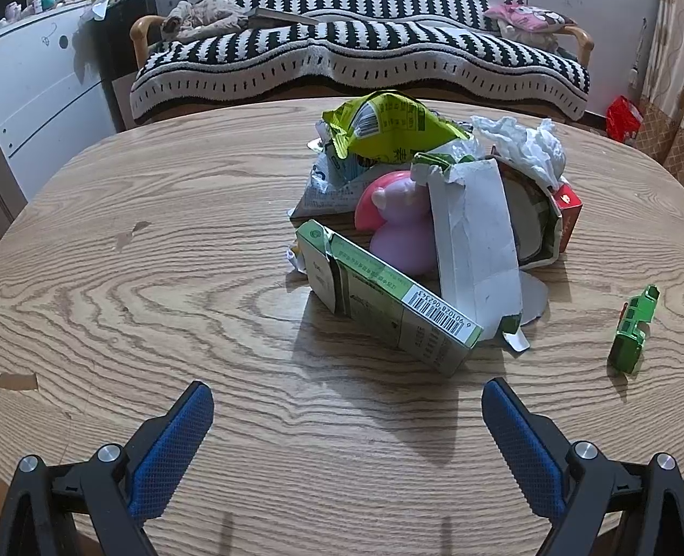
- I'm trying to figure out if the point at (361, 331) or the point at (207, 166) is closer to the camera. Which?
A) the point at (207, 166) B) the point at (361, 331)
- B
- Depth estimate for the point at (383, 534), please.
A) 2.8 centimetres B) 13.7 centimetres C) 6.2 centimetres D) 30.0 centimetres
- B
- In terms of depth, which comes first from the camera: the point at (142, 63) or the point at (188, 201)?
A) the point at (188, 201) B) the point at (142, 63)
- A
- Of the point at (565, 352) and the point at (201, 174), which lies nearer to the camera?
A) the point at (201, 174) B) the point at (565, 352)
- B
